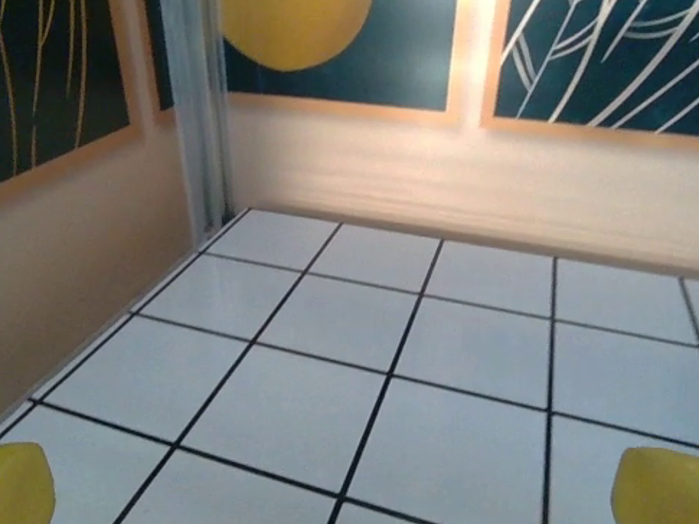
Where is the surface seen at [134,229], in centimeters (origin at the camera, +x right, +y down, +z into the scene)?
(-19.1, -2.9, 49.8)

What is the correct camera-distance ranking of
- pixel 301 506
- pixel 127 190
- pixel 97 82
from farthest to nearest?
1. pixel 127 190
2. pixel 97 82
3. pixel 301 506

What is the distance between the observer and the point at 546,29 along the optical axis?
45.4cm

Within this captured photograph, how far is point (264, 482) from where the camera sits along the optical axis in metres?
0.299

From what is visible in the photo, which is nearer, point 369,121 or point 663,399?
point 663,399

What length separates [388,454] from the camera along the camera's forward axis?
1.044ft

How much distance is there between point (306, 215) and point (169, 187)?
14.2cm

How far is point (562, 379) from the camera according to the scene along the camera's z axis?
37.6cm

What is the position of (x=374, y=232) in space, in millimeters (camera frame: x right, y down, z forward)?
(23, -28, 548)

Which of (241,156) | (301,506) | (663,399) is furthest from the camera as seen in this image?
(241,156)

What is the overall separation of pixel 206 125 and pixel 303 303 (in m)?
0.226

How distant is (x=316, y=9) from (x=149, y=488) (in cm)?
40.6

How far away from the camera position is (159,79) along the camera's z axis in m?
0.509

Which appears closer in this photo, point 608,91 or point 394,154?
point 608,91

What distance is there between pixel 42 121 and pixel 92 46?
0.078 meters

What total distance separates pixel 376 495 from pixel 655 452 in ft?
0.754

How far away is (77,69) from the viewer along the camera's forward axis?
1.365ft

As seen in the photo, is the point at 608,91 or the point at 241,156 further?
the point at 241,156

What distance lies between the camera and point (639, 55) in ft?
1.456

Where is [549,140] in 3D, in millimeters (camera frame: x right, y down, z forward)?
(170, -104, 493)

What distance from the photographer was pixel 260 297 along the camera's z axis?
1.474 ft

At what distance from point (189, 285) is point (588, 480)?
12.47 inches

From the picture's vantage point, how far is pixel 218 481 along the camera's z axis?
29.8 centimetres
